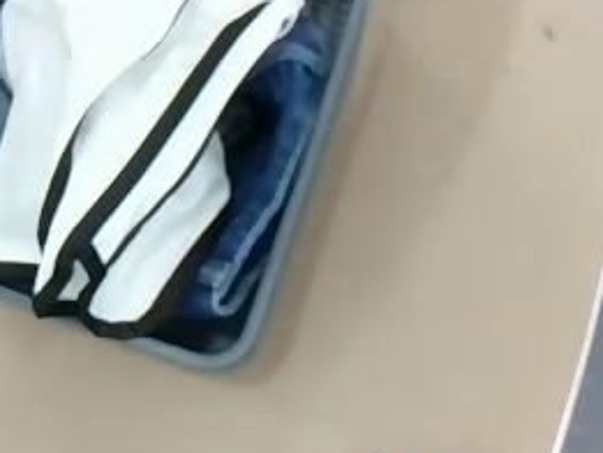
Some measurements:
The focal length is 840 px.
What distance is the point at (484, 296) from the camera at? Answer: Around 53.0 cm
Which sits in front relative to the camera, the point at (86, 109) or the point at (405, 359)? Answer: The point at (86, 109)
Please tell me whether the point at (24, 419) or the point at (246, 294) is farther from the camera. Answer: The point at (24, 419)
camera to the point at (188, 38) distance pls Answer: Around 41.0 cm
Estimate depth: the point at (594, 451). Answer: Around 135.6 cm
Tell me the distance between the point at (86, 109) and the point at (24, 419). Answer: Around 24.7 cm
